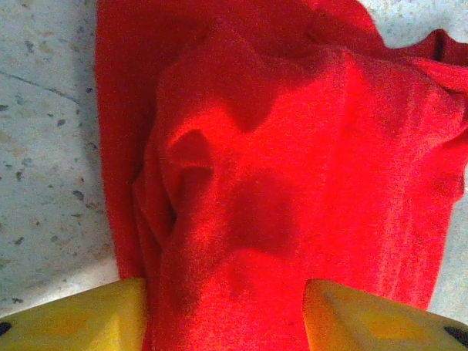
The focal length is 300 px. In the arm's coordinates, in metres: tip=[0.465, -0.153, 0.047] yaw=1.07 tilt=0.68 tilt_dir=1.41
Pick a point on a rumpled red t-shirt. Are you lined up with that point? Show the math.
Rumpled red t-shirt: at (283, 193)
Spot straight below the gripper: (225, 295)
Offset right in the picture ≈ 0.024 m
Offset up in the picture ≈ 0.028 m
Picture right, in the arm's axes = (cos(yaw), sin(yaw)) = (cos(1.07), sin(1.07)) = (0.480, 0.877)
Picture up, in the arm's axes = (-sin(yaw), cos(yaw)) = (-0.877, 0.480)
Move = offset right × picture right + offset up × picture up = 0.024 × (0.480, 0.877) + 0.028 × (-0.877, 0.480) = (-0.013, 0.034) m
New position = tip + move = (0.465, -0.153) + (-0.013, 0.034) = (0.452, -0.119) m
Distance to move = √((-0.013)² + 0.034²) = 0.036 m
Lined up (within 0.02 m)? 0.036 ≥ 0.02, so no
